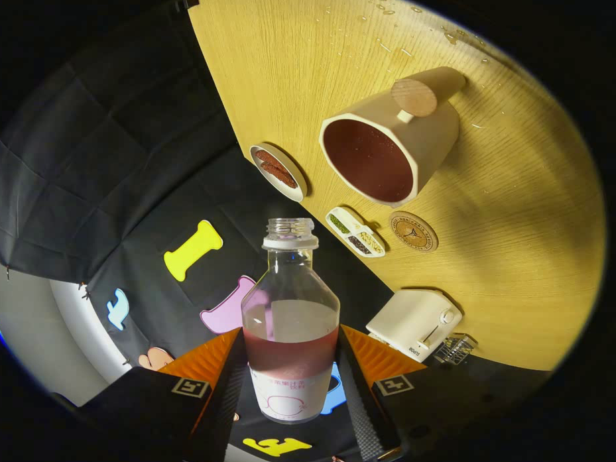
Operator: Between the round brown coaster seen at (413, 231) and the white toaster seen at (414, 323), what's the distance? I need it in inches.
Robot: Close to 8.4in.
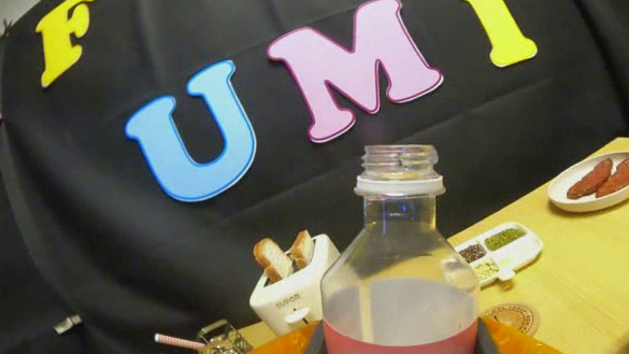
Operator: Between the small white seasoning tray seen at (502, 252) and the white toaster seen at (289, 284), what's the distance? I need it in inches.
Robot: Close to 12.8in.
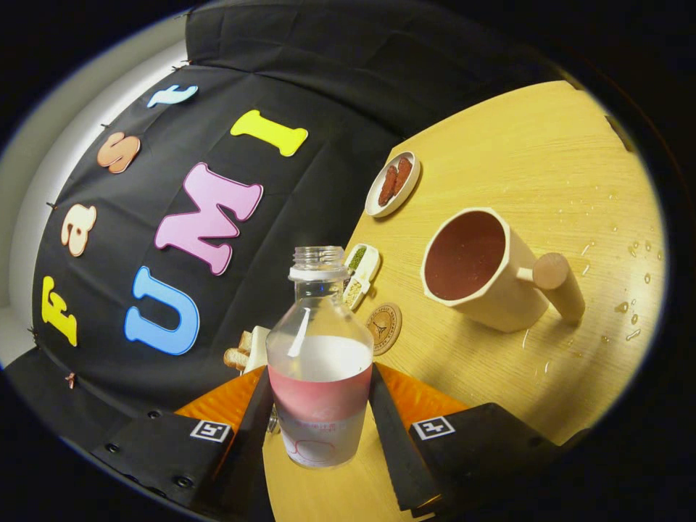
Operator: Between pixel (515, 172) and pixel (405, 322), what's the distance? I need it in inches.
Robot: Close to 12.5in.
